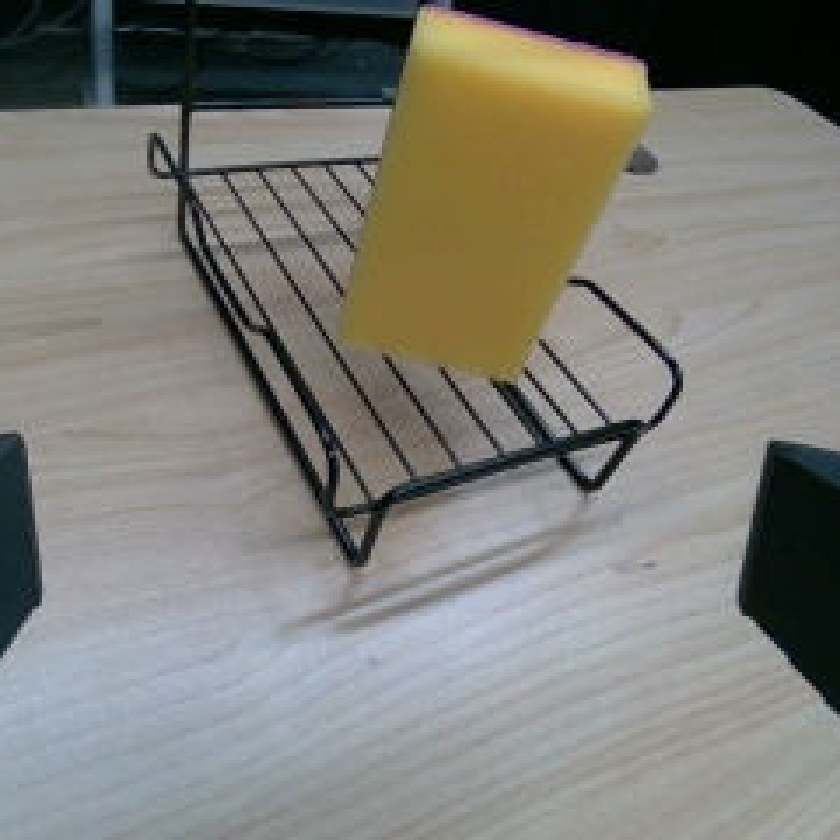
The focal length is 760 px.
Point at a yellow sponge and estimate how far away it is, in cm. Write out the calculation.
Position in the image: (491, 187)
Endpoints: (379, 171), (593, 227)
Size in pixels = sqrt((593 - 379)^2 + (227 - 171)^2) = 221 px
Physical size ≈ 6.8 cm
Distance = focal length * physical size / size in pixels = 760 * 6.8 / 221 = 23.4 cm
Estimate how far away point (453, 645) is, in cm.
24.7
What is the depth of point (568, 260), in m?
0.242
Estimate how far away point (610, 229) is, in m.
0.444
